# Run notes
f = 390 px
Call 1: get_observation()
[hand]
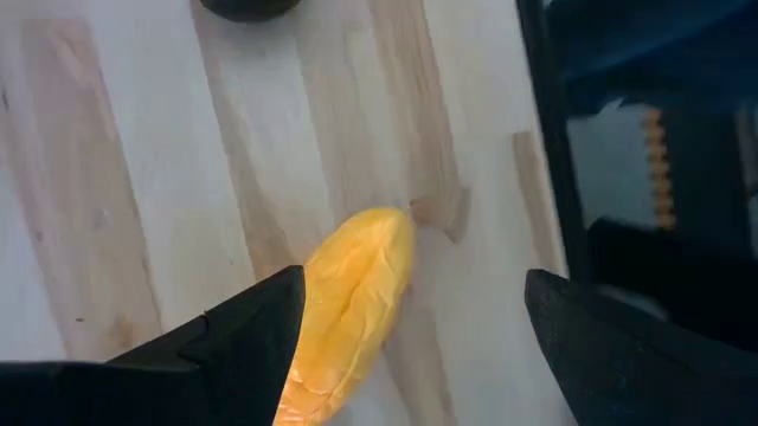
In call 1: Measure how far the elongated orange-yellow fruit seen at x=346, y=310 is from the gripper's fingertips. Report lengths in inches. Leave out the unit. 2.2
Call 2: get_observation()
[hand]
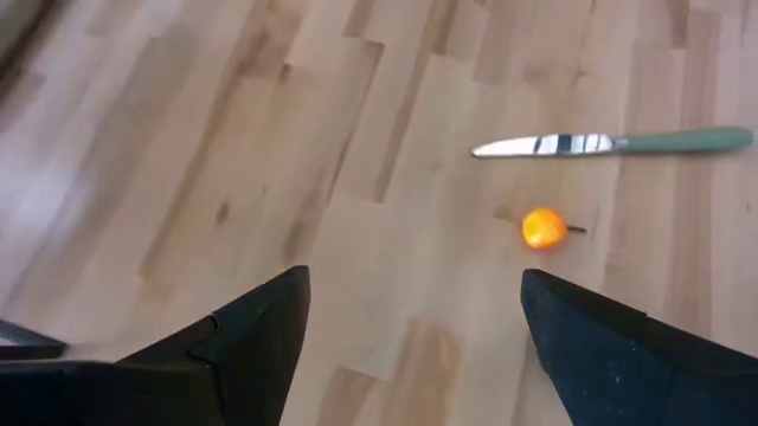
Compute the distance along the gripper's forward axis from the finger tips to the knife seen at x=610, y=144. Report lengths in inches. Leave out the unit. 8.6
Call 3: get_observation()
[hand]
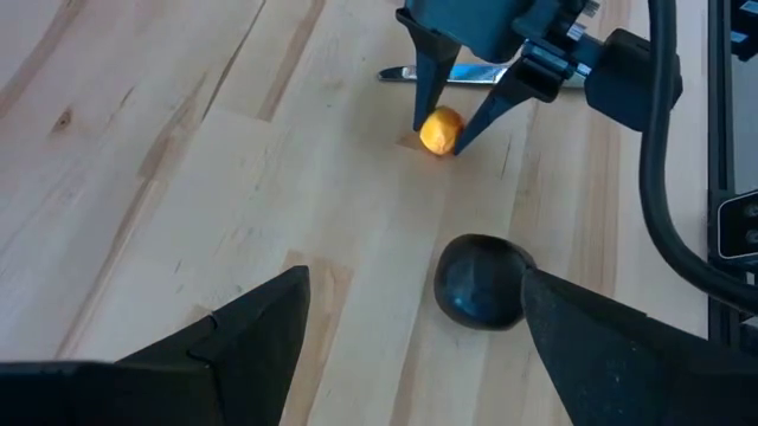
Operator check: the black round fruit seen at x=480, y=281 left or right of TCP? right
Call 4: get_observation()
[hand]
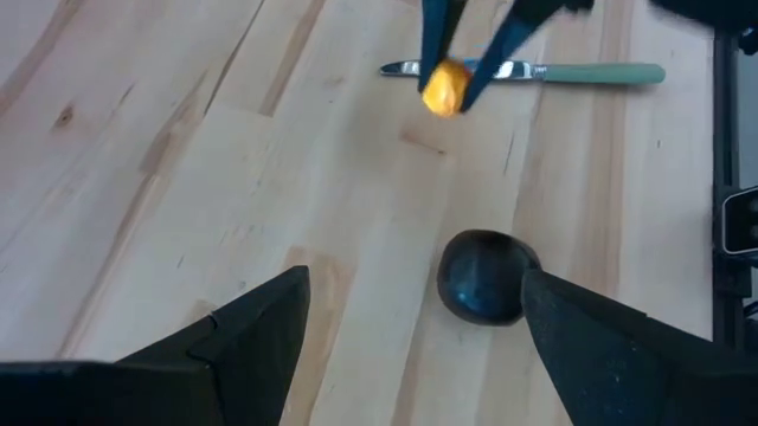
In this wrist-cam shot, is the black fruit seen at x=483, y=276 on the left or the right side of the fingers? right
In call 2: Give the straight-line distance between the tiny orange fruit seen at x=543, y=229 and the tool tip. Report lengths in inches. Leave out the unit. 7.8
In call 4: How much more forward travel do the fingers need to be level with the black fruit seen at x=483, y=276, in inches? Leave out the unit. 3.0
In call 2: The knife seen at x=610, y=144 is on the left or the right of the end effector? right
